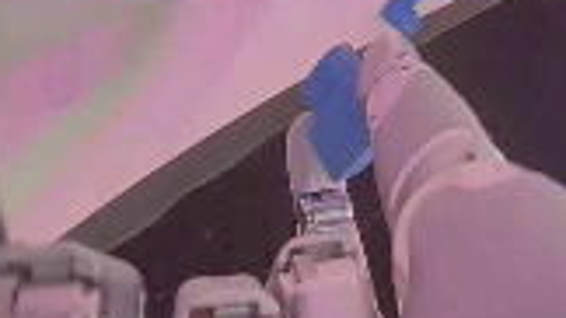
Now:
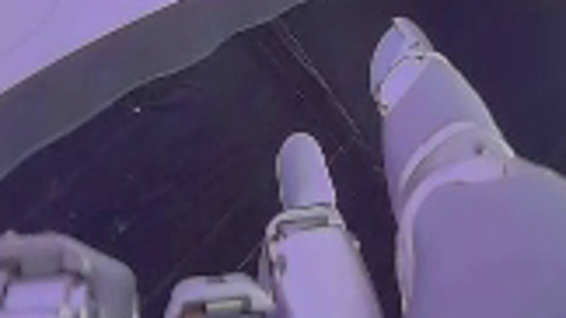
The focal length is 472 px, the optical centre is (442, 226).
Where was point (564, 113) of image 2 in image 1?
out of view
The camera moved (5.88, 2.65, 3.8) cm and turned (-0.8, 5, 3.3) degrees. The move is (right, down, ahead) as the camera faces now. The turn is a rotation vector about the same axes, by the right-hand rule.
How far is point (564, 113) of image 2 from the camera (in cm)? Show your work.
In image 1: out of view, so can't triangulate
Depth by eye ≈ 107.5 cm
